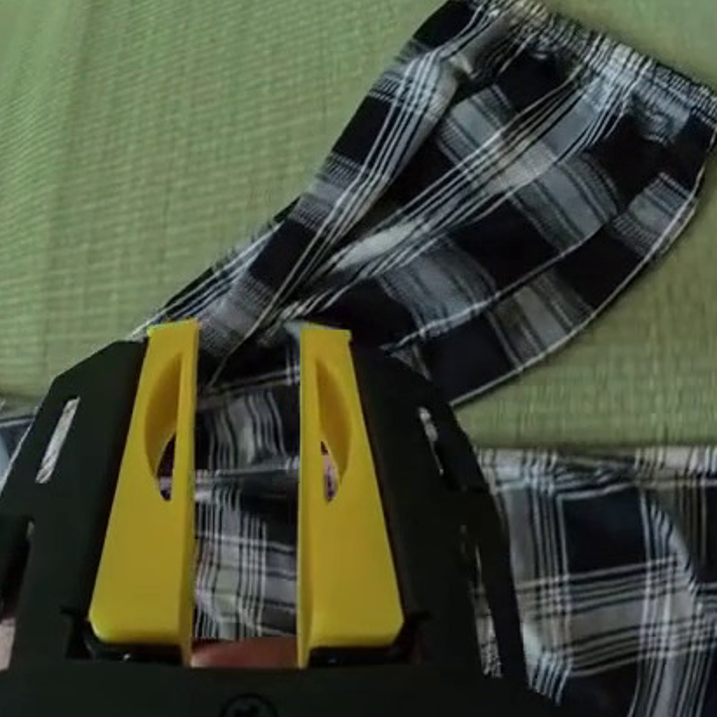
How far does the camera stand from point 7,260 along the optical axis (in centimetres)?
28.4

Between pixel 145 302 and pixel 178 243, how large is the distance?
0.04 m

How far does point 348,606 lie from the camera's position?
0.07m

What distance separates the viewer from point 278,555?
20.7 centimetres

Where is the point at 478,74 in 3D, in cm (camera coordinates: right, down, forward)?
(6.3, -13.2, 21.0)

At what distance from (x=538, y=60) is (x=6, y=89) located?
41.7 cm

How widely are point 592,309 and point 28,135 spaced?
0.39 metres

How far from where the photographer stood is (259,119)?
249mm

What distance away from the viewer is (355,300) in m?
0.22

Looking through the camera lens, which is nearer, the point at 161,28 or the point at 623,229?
the point at 623,229

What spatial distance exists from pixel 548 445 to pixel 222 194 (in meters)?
0.20

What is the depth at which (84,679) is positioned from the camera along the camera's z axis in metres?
0.04

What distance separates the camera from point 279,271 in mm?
223

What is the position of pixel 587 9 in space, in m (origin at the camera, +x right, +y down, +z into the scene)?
(0.135, -0.182, 0.216)

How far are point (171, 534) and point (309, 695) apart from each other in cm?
3.2

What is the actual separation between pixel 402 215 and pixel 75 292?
0.660 ft

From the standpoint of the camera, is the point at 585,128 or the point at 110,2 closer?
the point at 585,128

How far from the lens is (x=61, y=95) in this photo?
0.953ft

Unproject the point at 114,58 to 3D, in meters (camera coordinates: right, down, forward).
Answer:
(-0.166, -0.220, 0.281)

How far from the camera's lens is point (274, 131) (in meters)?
0.25

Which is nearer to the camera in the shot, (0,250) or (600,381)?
(600,381)
